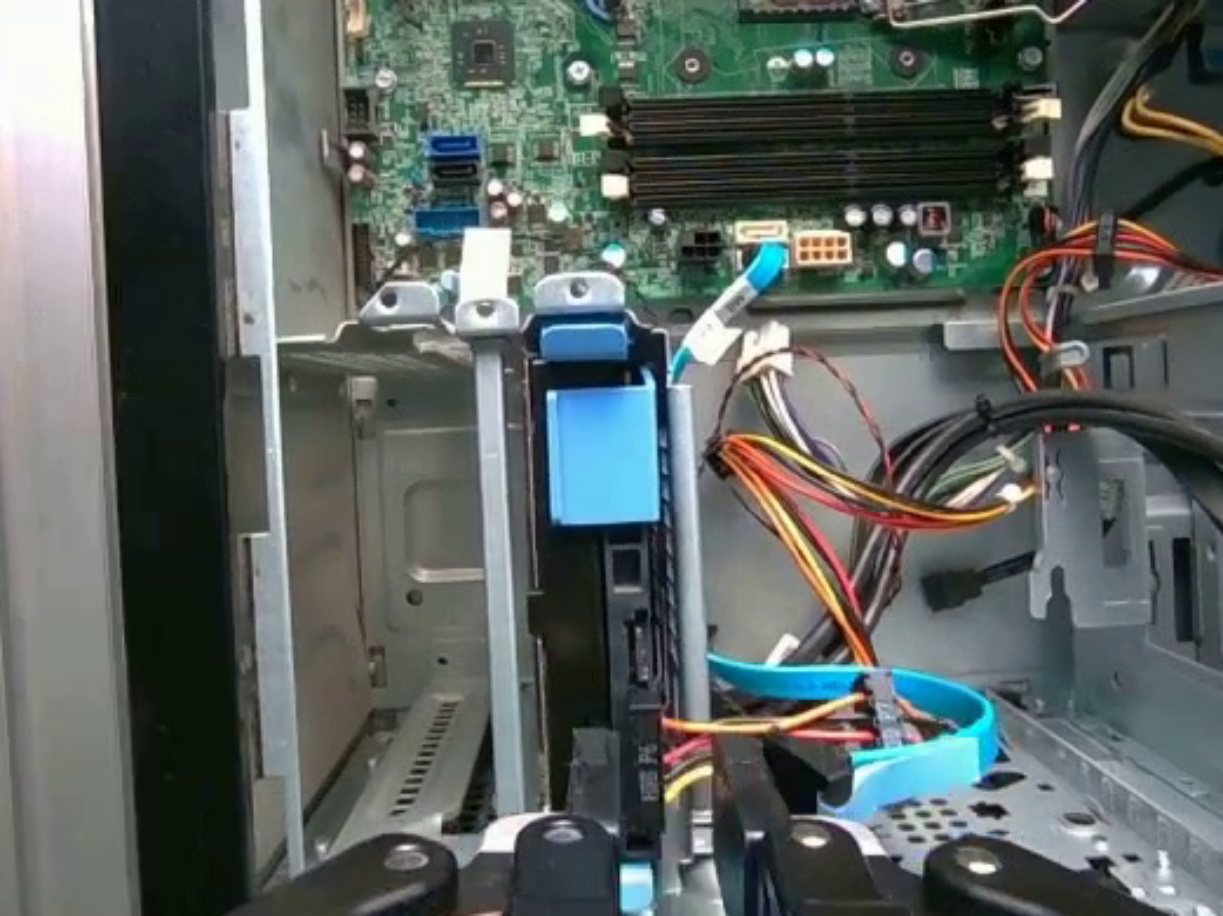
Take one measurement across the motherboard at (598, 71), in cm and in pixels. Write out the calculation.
Real span ≈ 24.1 cm
Edges: (343, 71), (1043, 71)
Apparent span = 1043 − 343 = 700 px
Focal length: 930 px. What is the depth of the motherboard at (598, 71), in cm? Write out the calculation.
Distance = focal length × real span ÷ apparent span = 930 × 24.1 ÷ 700 = 32.0 cm
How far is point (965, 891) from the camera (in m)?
0.097
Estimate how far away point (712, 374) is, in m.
0.330
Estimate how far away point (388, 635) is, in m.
0.329
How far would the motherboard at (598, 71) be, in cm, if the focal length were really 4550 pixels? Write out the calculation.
Distance = focal length × real span ÷ apparent span = 4550 × 24.1 ÷ 700 = 156.7 cm
